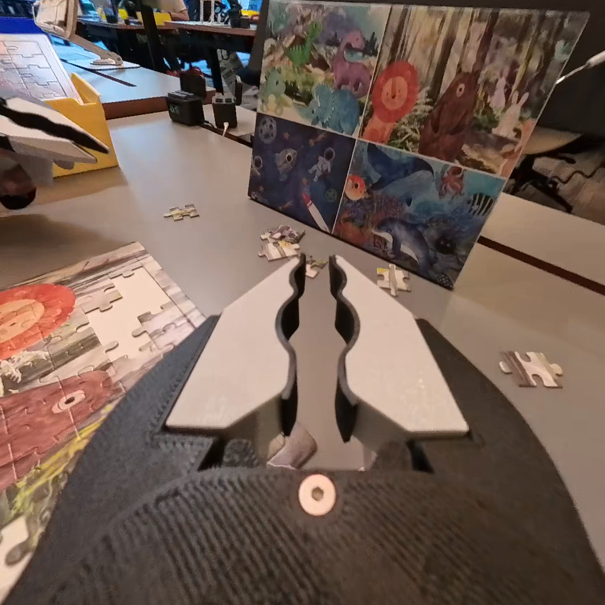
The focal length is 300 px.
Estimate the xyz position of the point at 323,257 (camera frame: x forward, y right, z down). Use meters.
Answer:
(0.340, 0.026, -0.053)

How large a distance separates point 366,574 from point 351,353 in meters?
0.05

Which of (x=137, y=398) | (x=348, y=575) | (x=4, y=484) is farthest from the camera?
(x=4, y=484)

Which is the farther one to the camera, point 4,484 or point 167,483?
point 4,484

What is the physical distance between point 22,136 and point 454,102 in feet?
1.29

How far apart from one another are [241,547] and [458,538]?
0.03 m

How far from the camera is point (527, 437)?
62mm

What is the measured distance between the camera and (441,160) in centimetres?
26.7

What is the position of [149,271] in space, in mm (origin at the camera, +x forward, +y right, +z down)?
(320, -154, -33)

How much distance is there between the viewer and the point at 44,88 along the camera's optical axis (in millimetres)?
511

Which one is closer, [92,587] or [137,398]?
[92,587]

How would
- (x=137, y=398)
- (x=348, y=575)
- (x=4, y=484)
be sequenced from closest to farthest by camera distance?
(x=348, y=575)
(x=137, y=398)
(x=4, y=484)

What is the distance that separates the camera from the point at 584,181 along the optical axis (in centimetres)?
215.9

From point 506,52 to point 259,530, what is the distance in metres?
0.33

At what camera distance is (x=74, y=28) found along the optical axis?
882 mm

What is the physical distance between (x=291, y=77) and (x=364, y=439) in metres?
0.39

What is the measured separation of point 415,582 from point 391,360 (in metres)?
0.04

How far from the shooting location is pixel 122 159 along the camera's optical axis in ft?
1.73

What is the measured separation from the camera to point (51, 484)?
0.19m

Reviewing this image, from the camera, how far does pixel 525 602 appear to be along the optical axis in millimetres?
40

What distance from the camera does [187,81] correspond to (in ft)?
2.18

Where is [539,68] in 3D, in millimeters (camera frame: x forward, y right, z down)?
(205, 178, -175)
